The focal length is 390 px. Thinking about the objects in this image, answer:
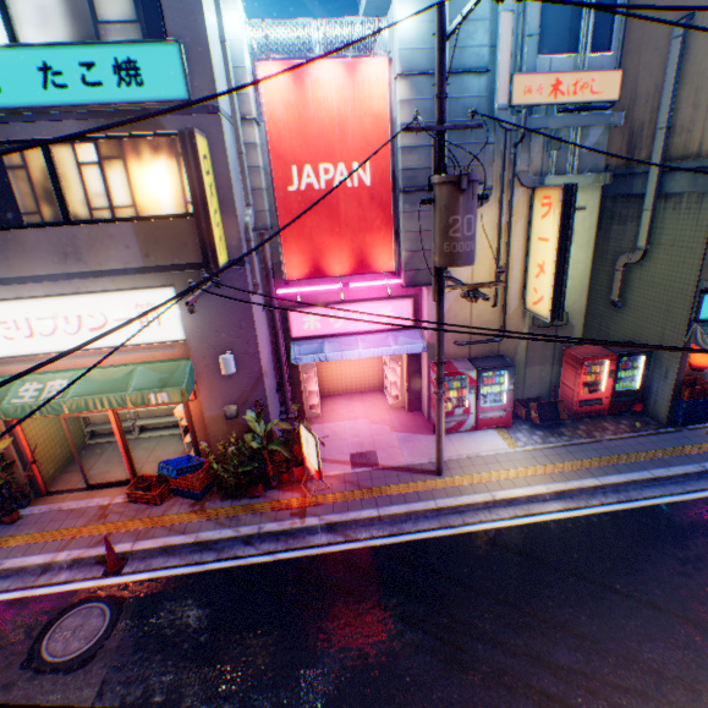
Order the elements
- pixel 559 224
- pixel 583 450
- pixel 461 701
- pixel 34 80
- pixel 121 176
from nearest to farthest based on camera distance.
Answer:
pixel 461 701, pixel 34 80, pixel 121 176, pixel 559 224, pixel 583 450

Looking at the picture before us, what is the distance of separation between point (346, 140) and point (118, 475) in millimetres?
11000

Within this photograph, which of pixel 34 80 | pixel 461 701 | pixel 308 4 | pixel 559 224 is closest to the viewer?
pixel 461 701

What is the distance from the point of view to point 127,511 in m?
9.96

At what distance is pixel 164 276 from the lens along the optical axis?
28.3 ft

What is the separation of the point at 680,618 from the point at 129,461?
40.4 ft

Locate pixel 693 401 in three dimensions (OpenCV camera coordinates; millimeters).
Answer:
(9874, 1373, 11214)

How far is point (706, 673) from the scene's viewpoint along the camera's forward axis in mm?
6030

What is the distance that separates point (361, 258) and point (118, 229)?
5.61 metres

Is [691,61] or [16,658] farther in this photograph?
[691,61]

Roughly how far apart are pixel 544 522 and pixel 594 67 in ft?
36.7

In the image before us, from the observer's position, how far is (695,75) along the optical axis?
30.6 feet

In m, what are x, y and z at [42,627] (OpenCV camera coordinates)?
(-5.79, 5.08, 7.59)

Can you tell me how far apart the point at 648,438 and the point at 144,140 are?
14.8m

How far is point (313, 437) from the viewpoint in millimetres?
9351

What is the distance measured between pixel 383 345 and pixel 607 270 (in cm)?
831

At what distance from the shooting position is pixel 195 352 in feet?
30.6

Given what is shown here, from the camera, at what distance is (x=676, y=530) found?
8.41 meters

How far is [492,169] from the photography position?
1003 cm

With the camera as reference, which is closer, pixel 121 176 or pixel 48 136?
pixel 48 136

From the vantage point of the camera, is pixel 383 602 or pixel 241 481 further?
pixel 241 481

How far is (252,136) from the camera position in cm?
895

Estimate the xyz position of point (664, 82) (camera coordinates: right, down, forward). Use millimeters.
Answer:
(8188, -7159, 9884)
